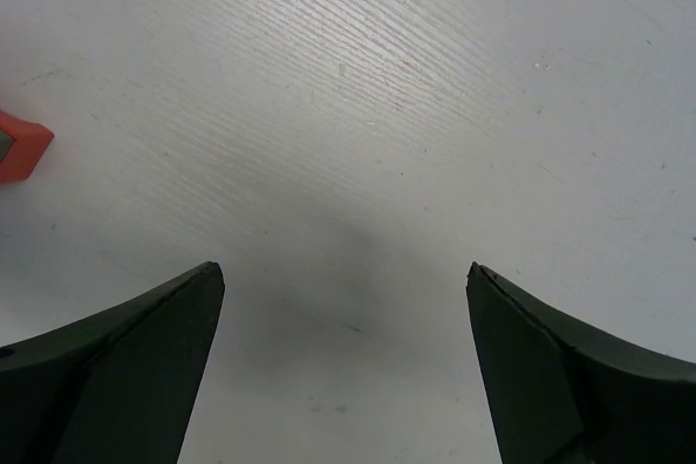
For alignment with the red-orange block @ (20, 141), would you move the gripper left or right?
left
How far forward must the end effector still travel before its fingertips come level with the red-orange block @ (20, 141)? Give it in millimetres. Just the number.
77
